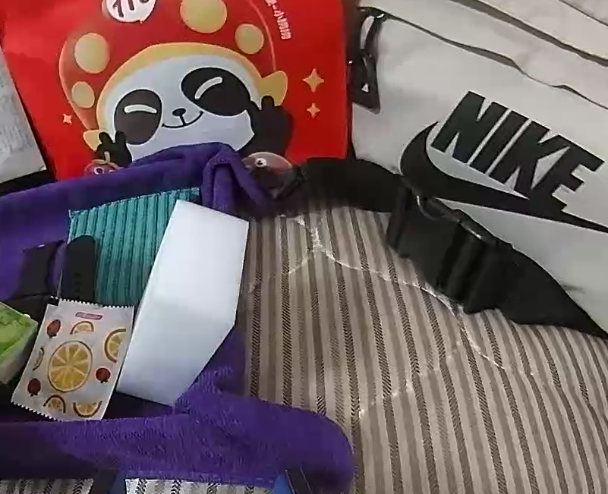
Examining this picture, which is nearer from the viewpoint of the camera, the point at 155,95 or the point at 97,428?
the point at 97,428

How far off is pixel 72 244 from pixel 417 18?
0.833 ft

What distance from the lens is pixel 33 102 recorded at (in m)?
0.29

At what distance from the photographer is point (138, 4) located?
25.7 cm

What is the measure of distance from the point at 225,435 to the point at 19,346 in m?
0.13

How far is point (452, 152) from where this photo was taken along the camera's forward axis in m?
0.26

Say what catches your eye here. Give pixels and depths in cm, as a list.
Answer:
- striped bedsheet [494,453]: 18.4 cm

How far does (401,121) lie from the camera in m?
0.28

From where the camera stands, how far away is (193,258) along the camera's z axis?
0.527 ft

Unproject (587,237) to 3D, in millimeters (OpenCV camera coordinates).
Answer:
(149, -15, 213)

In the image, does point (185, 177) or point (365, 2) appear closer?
point (365, 2)

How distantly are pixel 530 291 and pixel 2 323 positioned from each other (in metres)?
0.29

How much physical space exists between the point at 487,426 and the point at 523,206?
0.378ft

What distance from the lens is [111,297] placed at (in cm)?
23.5

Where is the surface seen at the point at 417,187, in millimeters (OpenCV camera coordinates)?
(67, -36, 268)

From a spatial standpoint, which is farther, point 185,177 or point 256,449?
point 185,177

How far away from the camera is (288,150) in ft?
1.07

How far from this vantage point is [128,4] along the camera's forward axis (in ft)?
0.84
